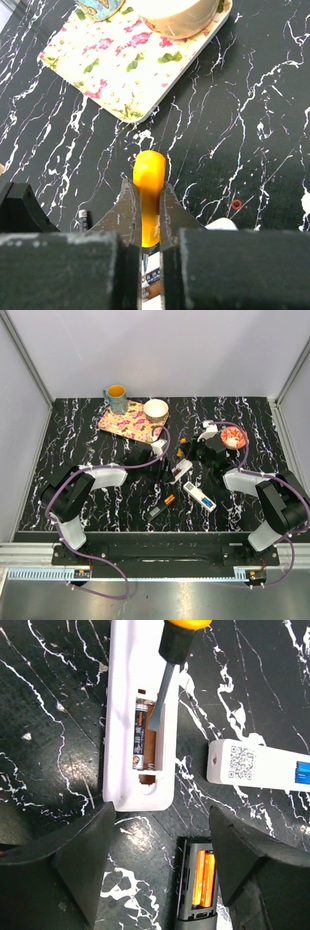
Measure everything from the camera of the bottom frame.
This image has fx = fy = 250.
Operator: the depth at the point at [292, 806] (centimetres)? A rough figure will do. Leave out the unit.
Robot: 26
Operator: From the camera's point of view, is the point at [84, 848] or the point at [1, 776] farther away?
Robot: point at [1, 776]
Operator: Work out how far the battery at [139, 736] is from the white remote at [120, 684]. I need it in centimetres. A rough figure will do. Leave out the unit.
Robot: 3
